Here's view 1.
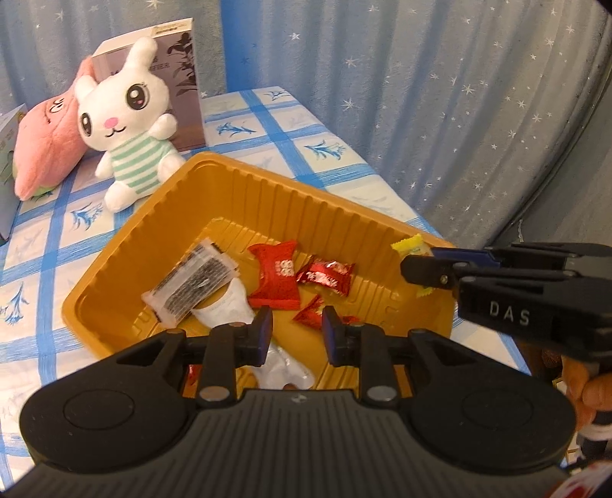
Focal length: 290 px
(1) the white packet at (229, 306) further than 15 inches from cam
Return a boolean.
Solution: false
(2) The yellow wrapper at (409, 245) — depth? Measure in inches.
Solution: ~7.4 inches
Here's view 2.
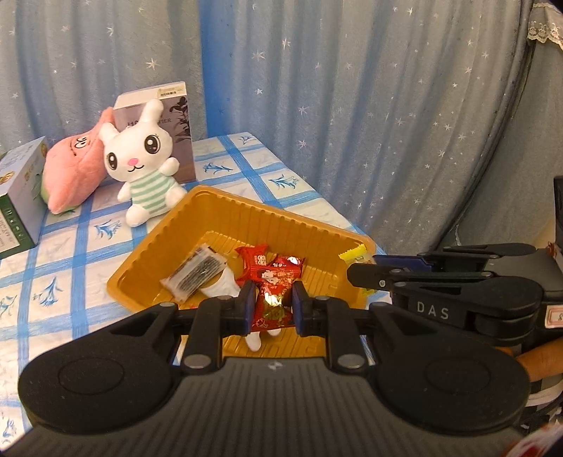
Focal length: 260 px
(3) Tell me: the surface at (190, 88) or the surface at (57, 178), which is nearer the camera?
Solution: the surface at (57, 178)
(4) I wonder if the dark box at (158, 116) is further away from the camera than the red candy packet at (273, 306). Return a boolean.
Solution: true
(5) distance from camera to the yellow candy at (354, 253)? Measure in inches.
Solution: ~8.3 inches
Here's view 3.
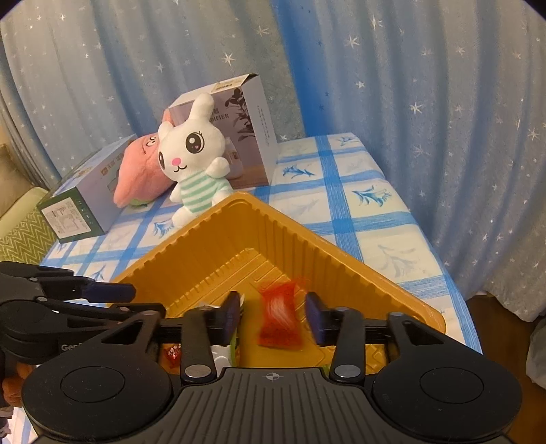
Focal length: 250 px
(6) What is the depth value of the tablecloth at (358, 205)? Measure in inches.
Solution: ~13.7 inches
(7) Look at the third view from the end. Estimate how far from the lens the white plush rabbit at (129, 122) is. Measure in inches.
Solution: ~9.7 inches
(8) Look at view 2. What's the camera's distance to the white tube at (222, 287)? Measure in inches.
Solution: ~12.5 inches
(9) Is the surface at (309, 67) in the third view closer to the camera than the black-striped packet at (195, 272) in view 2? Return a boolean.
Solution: false
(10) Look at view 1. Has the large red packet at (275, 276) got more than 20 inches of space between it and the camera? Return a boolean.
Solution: false
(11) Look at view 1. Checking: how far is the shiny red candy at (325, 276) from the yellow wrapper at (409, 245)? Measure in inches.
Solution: ~3.5 inches
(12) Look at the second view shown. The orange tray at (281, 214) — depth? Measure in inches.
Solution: ~13.8 inches
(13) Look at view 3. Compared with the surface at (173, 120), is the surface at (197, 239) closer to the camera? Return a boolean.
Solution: true
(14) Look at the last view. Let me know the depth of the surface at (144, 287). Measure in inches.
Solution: ~10.6 inches
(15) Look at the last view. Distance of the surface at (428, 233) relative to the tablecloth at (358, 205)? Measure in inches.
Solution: ~16.9 inches
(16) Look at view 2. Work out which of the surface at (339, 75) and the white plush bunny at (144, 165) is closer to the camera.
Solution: the white plush bunny at (144, 165)
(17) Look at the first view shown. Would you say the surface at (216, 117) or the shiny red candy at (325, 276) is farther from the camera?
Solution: the surface at (216, 117)
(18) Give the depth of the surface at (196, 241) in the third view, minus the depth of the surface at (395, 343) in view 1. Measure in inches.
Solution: 8.0 inches
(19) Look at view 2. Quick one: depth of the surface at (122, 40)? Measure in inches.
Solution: ~16.4 inches
